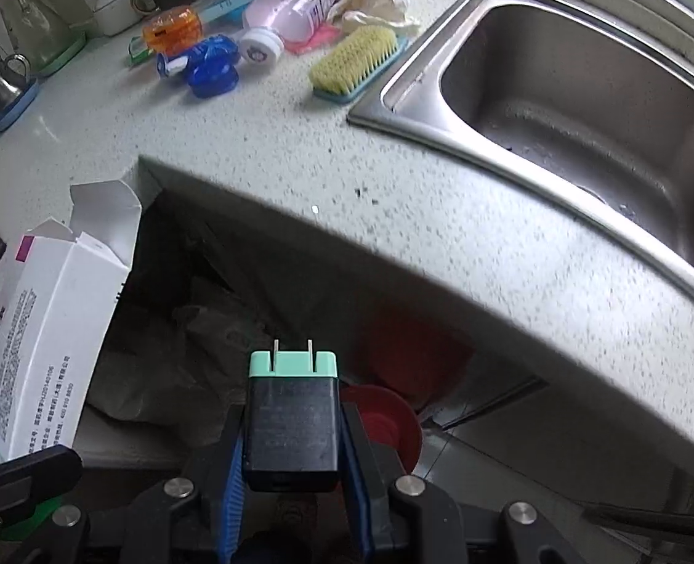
(1) Between pixel (398, 37) and pixel (278, 151), which is further from where the shot was taken?
Solution: pixel (398, 37)
(2) Give me the range from the camera to pixel (289, 7). [meters] Digits only.
Solution: 0.267
(3) Determine whether pixel (253, 409) is located at a distance greater than 0.14 m from the camera.
Solution: no
(4) Depth comparison between pixel (101, 449) and pixel (257, 329): which is farther?
Solution: pixel (257, 329)
(5) How far is pixel (147, 352) from where the picture was taken? [meters] Digits only.
Solution: 0.567
(6) how far away is pixel (278, 151) from pixel (253, 409)
[meters] Digits only.
Solution: 0.190
(7) Pixel (398, 37) and pixel (289, 7): distance? [meters] Digits only.
Solution: 0.099
